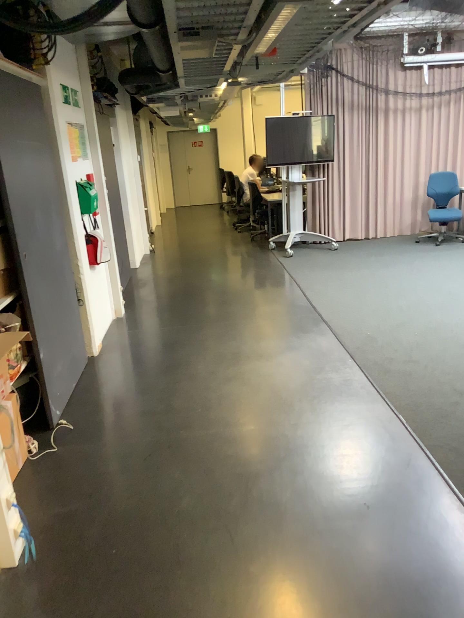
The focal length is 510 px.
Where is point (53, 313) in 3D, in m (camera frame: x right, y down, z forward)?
(-1.16, 0.08, 3.35)

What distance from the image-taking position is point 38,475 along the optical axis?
265 centimetres

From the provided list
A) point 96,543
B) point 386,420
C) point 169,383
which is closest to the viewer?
point 96,543

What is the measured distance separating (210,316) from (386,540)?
3.09m

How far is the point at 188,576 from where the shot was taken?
1959 millimetres

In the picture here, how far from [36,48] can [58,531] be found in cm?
298

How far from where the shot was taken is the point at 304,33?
10.4 feet

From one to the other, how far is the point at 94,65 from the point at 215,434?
3.66 m

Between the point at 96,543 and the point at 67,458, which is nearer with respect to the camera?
the point at 96,543

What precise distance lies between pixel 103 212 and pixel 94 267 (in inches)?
25.9

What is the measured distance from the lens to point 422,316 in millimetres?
4465

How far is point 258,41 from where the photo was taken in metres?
2.79

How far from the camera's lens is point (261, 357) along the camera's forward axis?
3910 mm

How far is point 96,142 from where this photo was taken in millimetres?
4699

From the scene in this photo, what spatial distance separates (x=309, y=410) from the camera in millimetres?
3088

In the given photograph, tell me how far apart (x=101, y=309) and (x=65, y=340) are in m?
1.18

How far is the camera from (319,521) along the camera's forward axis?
86.1 inches

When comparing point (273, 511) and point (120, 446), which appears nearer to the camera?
point (273, 511)

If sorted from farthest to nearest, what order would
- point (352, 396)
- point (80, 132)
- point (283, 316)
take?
point (283, 316) → point (80, 132) → point (352, 396)

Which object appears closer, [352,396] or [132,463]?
[132,463]

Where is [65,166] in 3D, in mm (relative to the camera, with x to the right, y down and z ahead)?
(-1224, -1003, 3791)

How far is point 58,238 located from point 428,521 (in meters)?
2.77

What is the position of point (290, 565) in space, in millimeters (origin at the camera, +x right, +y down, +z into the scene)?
(228, 1013, 1978)
